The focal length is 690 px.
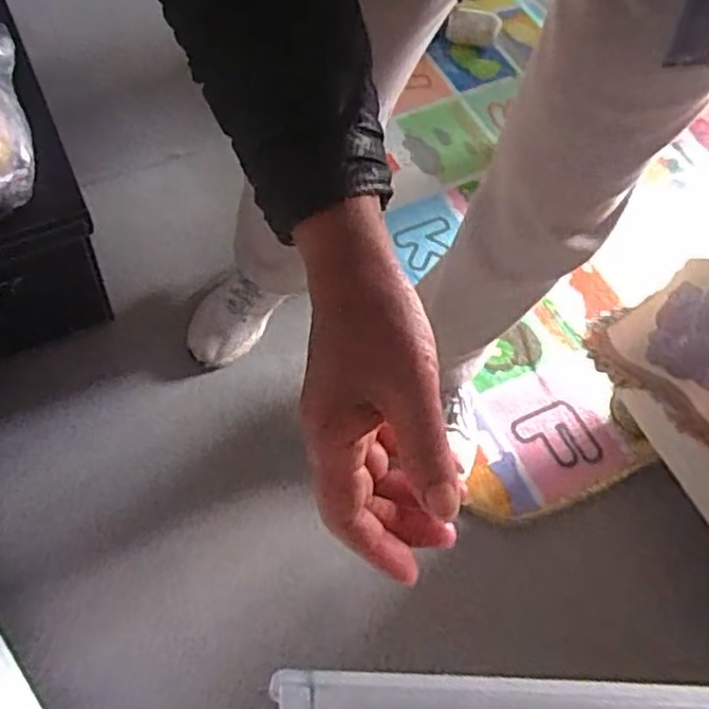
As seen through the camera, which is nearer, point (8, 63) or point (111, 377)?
point (8, 63)

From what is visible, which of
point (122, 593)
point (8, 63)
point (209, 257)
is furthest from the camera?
point (209, 257)

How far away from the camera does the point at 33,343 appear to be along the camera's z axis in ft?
3.10

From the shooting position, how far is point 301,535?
945 mm

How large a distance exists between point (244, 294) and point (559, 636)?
0.58 metres

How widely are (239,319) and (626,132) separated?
1.902 feet

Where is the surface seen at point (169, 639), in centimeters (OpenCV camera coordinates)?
(-22.7, 33.7, 86.9)

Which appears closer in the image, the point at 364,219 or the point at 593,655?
the point at 364,219

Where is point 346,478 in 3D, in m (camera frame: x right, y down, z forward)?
(-0.006, 0.055, 0.332)

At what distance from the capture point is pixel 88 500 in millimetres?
909

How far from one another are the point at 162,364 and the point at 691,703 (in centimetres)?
80.1

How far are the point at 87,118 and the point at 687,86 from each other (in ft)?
3.28

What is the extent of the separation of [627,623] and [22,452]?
0.79 metres

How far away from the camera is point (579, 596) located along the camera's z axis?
3.168ft

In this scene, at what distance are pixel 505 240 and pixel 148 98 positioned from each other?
0.90 metres

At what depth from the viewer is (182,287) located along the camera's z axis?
3.478ft

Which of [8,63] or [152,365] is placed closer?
[8,63]

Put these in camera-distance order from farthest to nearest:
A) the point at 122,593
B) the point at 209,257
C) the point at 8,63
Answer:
the point at 209,257 > the point at 122,593 > the point at 8,63

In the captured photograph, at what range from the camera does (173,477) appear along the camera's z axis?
3.083 feet

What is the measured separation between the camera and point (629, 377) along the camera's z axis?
88.0 cm

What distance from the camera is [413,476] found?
0.33 meters

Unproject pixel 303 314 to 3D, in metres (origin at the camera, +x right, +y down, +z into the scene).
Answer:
(-0.080, -0.063, 1.048)

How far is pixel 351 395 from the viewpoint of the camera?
32.0 cm
